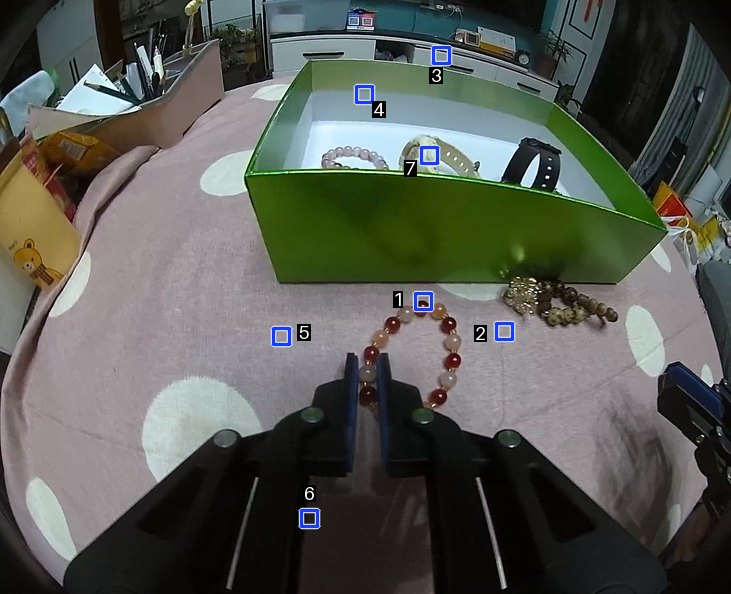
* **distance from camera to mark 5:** 137 mm
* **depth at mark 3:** 1233 mm
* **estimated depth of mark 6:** 91 mm
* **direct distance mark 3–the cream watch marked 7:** 1781 mm
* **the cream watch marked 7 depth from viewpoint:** 166 mm
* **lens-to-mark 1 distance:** 149 mm
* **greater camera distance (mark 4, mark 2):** mark 4
